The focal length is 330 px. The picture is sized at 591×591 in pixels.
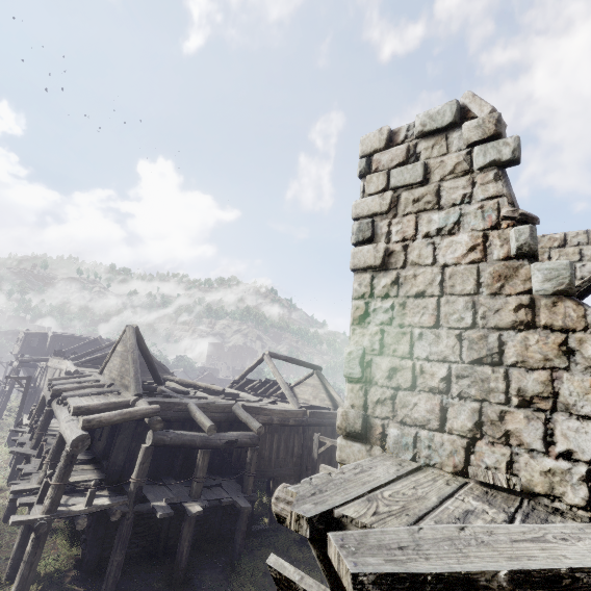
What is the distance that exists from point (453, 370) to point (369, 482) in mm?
1734

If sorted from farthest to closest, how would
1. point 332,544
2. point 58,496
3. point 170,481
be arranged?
point 170,481
point 58,496
point 332,544

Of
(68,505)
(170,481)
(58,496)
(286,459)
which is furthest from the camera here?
(286,459)

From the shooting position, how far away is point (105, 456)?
14.3 m

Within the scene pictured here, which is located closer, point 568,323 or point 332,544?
point 332,544

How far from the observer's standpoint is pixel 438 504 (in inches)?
117

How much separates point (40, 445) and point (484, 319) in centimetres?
1750

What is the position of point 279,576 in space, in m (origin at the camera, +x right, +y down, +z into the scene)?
(-0.18, 3.04, 3.66)

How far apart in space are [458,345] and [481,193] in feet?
6.57

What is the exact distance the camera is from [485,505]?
3.11m

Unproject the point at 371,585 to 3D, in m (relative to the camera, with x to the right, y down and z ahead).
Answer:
(0.38, 1.47, 1.74)

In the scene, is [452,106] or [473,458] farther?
[452,106]

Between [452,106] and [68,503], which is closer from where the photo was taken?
[452,106]

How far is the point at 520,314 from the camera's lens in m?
3.84

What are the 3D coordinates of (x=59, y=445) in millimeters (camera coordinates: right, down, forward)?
(-8600, 5466, 11893)

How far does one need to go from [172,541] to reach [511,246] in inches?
640

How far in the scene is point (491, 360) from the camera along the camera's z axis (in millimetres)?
3914

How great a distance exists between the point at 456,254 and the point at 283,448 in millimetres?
16238

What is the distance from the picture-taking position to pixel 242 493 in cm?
1374

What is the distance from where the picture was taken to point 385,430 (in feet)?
14.6

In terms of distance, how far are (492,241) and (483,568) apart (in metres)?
3.45

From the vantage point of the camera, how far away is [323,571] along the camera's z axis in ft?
10.00

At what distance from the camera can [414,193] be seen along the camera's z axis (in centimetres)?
497
